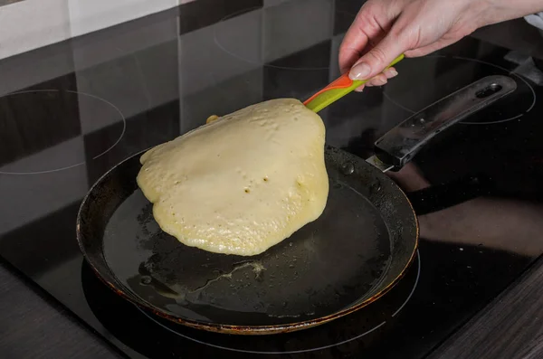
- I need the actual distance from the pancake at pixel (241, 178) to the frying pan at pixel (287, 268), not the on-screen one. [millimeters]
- 69 mm
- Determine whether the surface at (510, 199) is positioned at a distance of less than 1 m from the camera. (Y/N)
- Y
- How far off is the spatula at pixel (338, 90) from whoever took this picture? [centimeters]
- 74.8 cm
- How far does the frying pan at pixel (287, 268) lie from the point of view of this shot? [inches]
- 26.8 in
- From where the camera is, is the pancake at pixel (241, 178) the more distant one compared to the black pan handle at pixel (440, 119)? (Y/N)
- N
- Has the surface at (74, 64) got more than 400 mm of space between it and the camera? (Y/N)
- Y
